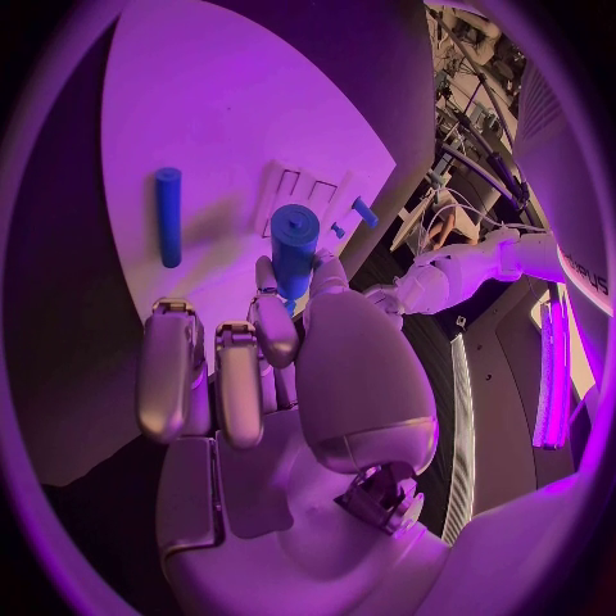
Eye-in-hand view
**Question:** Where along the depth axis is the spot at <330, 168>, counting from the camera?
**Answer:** 0.163 m

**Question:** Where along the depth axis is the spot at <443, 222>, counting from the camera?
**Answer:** 1.447 m

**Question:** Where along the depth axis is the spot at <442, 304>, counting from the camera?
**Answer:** 0.320 m

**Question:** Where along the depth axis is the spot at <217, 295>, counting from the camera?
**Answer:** 0.176 m

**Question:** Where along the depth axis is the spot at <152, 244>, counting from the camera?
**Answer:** 0.084 m

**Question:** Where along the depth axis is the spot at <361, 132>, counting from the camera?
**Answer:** 0.150 m

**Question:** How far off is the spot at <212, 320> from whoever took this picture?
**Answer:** 0.195 m

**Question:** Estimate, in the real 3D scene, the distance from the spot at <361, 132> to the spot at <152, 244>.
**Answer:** 0.215 m

